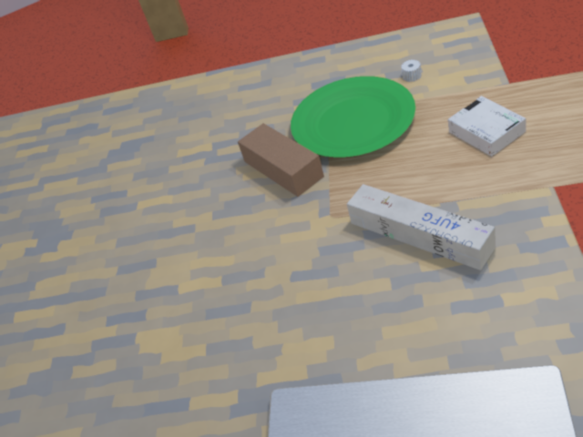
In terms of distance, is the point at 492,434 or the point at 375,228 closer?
the point at 492,434

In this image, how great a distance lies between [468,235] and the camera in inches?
35.49

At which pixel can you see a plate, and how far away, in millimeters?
[352,116], 1174 millimeters

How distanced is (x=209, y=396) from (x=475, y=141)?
1.707 feet

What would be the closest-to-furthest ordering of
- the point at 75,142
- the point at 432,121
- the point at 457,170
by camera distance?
1. the point at 457,170
2. the point at 432,121
3. the point at 75,142

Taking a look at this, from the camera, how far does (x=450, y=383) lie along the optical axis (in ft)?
2.62

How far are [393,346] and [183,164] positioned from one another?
504 millimetres

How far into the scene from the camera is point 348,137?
44.89 inches

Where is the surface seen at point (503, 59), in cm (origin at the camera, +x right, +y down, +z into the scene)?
(67.0, -50.3, 231.1)

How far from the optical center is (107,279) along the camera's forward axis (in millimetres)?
1050

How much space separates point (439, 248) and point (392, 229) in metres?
0.07

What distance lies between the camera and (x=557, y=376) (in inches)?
30.60

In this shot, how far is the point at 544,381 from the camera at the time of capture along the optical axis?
777 millimetres

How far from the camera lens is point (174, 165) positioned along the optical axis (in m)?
1.20

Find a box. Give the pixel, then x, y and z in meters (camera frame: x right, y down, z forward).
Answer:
(281, 159), at (-0.015, -0.087, 1.076)

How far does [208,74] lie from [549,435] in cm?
89.8

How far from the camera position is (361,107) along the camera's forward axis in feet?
3.88

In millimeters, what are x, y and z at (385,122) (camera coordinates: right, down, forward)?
(148, -151, 1144)
